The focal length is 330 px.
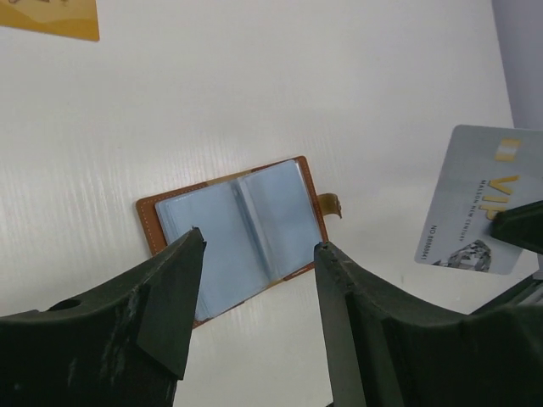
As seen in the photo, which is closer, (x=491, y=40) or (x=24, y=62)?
(x=24, y=62)

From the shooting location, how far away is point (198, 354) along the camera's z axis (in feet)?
0.831

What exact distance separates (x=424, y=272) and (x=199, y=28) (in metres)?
0.371

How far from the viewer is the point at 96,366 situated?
2.39 inches

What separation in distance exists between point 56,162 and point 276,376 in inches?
9.43

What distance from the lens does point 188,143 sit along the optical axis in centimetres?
26.5

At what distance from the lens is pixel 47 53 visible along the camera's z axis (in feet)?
0.720

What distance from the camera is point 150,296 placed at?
86 millimetres

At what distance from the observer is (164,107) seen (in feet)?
0.847

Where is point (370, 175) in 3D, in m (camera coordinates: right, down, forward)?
(0.110, -0.037, 0.376)

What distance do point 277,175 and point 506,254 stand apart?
0.177 m

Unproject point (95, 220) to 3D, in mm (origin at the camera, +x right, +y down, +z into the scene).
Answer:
(-121, 8, 225)

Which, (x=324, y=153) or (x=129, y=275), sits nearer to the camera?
(x=129, y=275)

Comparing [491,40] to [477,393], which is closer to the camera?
[477,393]

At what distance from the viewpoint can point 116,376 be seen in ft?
0.224

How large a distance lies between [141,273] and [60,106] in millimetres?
178

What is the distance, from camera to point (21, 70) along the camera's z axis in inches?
8.30
